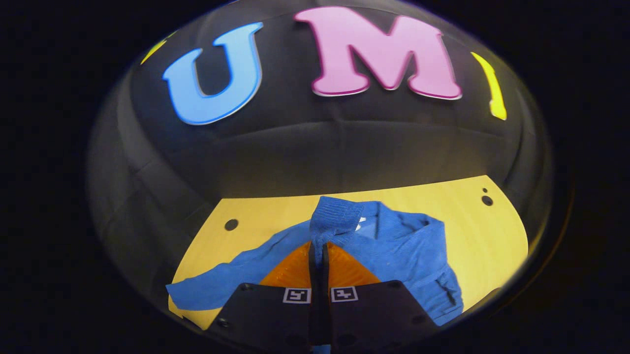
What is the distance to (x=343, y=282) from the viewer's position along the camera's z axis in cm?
7.8

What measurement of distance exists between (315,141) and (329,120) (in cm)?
6.9

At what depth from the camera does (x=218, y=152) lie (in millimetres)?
405

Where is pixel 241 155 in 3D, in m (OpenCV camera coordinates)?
(-0.214, -0.085, 0.414)

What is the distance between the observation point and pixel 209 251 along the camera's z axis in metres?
0.356

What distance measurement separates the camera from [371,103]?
0.291 m

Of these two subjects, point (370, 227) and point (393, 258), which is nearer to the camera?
point (393, 258)

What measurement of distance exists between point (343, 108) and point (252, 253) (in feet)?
1.482

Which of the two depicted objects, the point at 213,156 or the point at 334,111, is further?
the point at 213,156

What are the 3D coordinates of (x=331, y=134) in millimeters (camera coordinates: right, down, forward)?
(37, -126, 360)

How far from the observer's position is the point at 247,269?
28.9 centimetres

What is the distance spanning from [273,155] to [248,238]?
27.9cm

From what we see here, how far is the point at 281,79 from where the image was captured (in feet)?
0.884

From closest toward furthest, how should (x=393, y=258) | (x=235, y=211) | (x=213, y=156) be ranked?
1. (x=393, y=258)
2. (x=213, y=156)
3. (x=235, y=211)

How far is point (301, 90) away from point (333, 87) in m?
0.068

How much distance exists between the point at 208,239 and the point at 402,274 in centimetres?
55.4

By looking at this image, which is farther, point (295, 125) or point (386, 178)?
point (386, 178)

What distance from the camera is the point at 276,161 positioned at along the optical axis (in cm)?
43.1

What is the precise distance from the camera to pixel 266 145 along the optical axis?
1.286 ft

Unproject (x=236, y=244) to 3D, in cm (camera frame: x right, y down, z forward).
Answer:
(-23.0, 20.6, 37.7)

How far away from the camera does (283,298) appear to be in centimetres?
5.7

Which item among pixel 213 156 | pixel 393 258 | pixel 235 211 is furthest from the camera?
pixel 235 211

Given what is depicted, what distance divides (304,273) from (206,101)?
17.78 inches
